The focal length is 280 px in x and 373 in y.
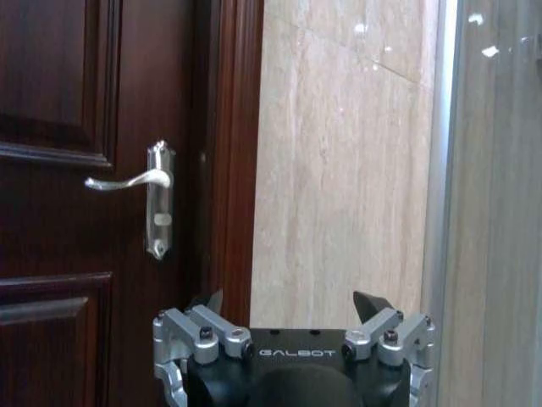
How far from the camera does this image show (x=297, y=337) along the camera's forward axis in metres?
0.14

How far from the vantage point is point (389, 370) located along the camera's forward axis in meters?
0.12

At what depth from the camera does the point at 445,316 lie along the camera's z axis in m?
0.65

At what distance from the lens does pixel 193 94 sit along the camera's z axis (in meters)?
0.46

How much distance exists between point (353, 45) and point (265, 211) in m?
0.30

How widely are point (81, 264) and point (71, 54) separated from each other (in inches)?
8.89

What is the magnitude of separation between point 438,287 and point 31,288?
0.78 meters

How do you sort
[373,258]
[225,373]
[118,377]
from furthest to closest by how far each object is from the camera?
[373,258] > [118,377] > [225,373]

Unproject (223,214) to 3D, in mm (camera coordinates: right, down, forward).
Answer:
(-75, 8, 394)

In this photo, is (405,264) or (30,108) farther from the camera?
(405,264)

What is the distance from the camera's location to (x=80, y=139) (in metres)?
0.40

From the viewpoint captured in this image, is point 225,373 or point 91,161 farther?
point 91,161

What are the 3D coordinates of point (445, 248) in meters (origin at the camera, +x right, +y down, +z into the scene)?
(0.402, 0.073, 0.656)

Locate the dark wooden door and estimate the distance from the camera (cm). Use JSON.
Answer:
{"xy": [102, 170], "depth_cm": 41.1}

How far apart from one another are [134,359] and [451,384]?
0.68m

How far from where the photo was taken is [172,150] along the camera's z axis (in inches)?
17.92

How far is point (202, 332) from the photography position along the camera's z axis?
0.415ft

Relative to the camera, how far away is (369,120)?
55.7cm
